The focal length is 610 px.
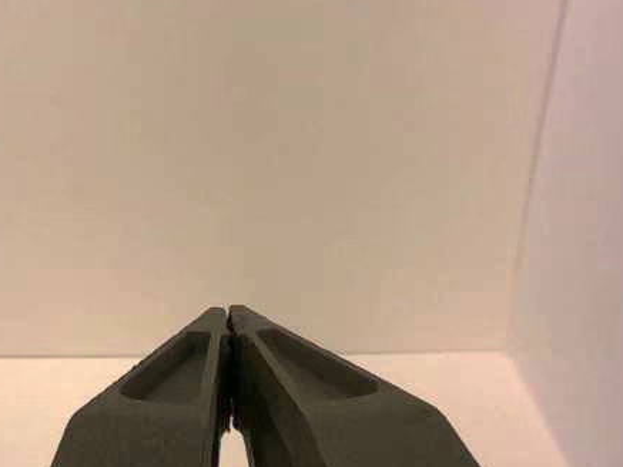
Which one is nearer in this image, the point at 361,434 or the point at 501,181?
the point at 361,434

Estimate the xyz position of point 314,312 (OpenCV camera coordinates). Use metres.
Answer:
(0.001, 0.084, 0.659)

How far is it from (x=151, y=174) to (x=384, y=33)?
9.58 inches

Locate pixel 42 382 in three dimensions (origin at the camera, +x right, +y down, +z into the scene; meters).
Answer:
(-0.288, 0.162, 0.614)

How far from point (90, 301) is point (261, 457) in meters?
0.555

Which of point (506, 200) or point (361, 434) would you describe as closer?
point (361, 434)

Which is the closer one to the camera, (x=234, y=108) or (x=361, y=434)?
(x=361, y=434)

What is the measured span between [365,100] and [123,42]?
0.730ft

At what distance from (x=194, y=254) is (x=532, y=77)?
1.146 feet

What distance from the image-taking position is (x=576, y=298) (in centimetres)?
57.7

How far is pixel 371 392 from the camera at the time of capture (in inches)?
3.67

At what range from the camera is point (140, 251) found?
1.969ft

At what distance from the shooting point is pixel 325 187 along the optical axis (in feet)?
1.958

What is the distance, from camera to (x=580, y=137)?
0.557 meters

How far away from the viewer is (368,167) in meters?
0.594

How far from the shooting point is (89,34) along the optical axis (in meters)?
0.500

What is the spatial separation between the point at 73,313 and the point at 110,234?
10.9 cm

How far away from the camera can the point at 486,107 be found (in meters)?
0.586

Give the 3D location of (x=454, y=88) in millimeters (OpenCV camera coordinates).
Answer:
(123, -129, 573)

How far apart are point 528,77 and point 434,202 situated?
0.136m

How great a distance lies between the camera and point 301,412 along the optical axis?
3.33 inches
